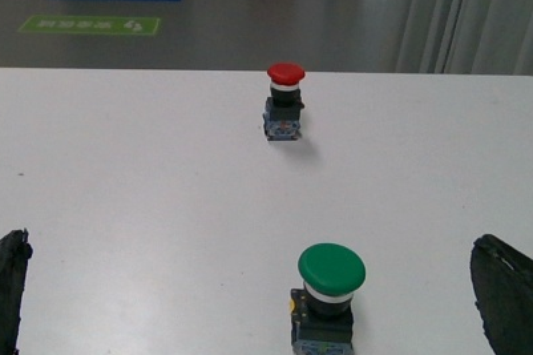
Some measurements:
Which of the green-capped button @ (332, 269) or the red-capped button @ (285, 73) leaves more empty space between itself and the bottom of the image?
the red-capped button
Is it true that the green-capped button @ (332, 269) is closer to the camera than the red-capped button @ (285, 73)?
yes
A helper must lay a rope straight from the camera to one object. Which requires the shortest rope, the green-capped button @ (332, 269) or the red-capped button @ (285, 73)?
the green-capped button
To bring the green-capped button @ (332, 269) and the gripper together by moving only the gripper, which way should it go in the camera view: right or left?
right
